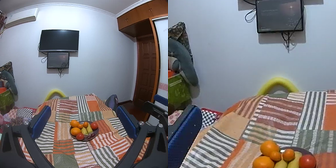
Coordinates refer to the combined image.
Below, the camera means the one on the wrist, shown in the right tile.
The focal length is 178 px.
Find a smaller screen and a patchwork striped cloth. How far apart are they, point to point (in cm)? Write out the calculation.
Smaller screen: at (280, 15), depth ≈ 141.2 cm
Patchwork striped cloth: at (280, 118), depth ≈ 72.7 cm
Difference across the image ≈ 60.5 cm
Depth difference = 141.2 − 72.7 = 68.5 cm
Total distance = √(difference across the image² + depth difference²) = √(60.5² + 68.5²) = 91.4 cm
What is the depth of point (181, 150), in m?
0.084
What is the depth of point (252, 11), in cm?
153.8
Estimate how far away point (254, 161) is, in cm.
45.1
